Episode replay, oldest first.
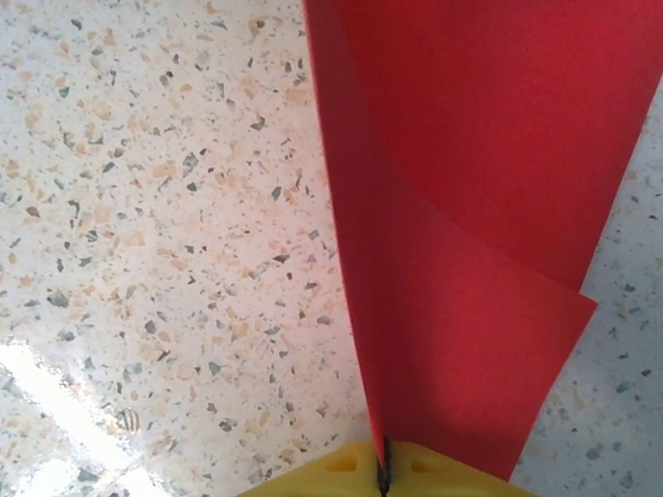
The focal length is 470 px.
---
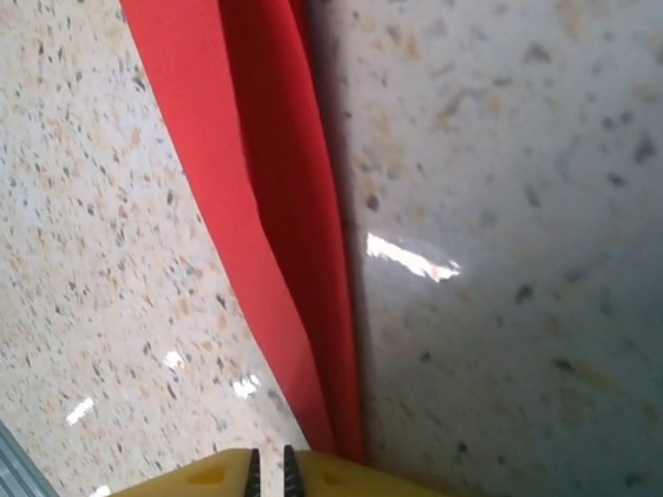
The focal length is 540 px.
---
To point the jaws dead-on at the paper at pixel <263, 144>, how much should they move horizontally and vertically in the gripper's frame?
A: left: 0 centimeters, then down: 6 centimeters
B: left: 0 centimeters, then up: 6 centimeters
B: left: 0 centimeters, then up: 6 centimeters
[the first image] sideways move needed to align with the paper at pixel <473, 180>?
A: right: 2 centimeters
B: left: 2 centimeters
A: right: 2 centimeters
